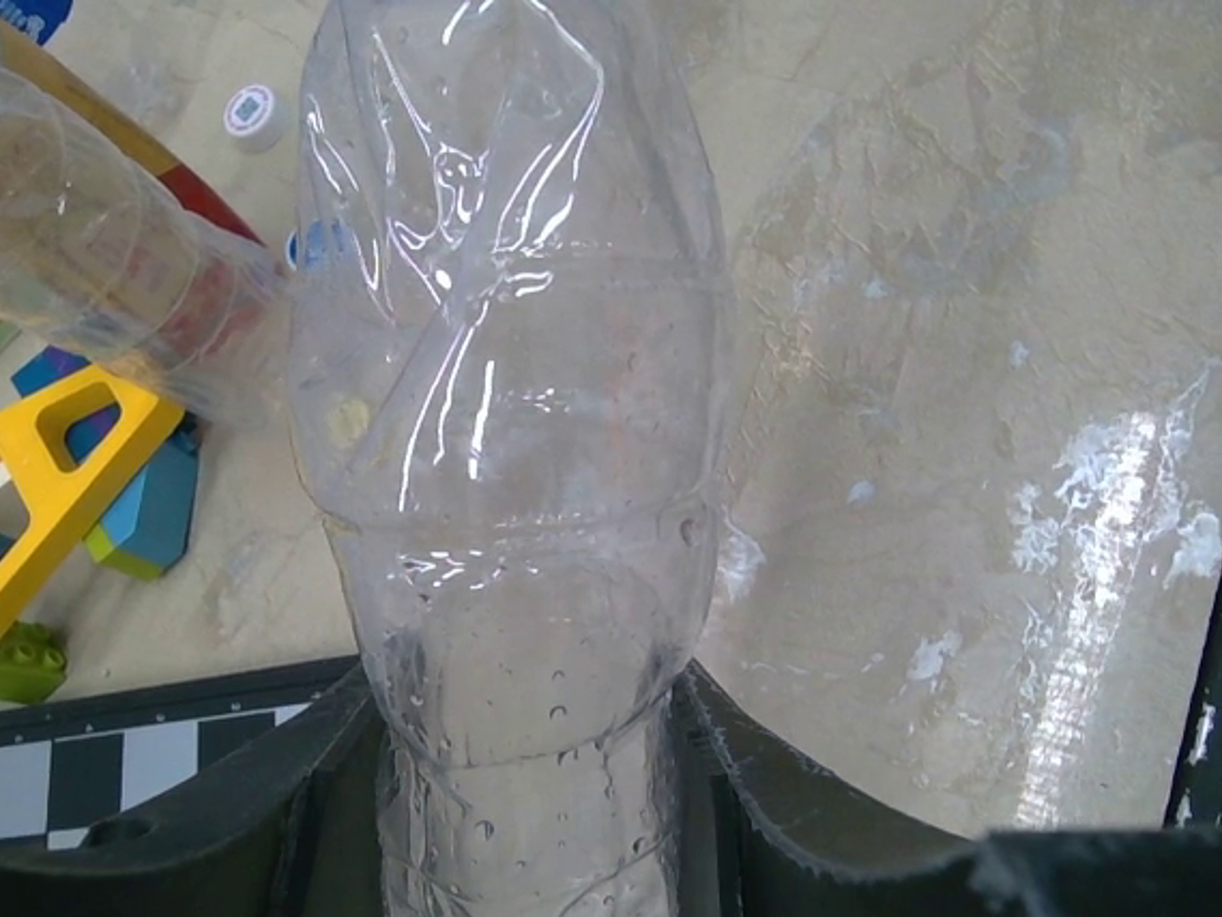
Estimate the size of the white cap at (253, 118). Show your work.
Physical size ≈ 2.7 cm
Opposite edges: (233, 135), (277, 101)
Size in pixels = √((277 - 233)² + (135 - 101)²) = 56 px
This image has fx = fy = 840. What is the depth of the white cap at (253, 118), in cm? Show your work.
Depth = focal length · physical size / size in pixels = 840 · 2.7 / 56 = 40.5 cm
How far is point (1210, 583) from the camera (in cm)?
25.1
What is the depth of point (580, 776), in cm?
9.2
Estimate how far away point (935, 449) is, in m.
0.284
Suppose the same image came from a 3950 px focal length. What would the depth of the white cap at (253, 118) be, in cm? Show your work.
Depth = focal length · physical size / size in pixels = 3950 · 2.7 / 56 = 190.4 cm
